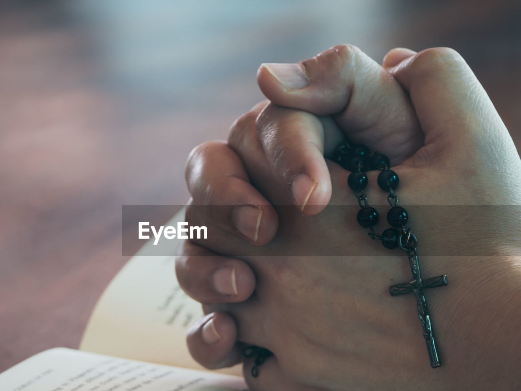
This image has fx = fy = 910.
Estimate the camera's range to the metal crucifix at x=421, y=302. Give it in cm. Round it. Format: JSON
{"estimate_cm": 33}
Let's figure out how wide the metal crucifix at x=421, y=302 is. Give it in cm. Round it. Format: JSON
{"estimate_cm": 2}
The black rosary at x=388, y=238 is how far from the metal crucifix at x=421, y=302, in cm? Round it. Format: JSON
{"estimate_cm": 3}
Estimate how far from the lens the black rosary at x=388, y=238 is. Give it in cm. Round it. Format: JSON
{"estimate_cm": 34}
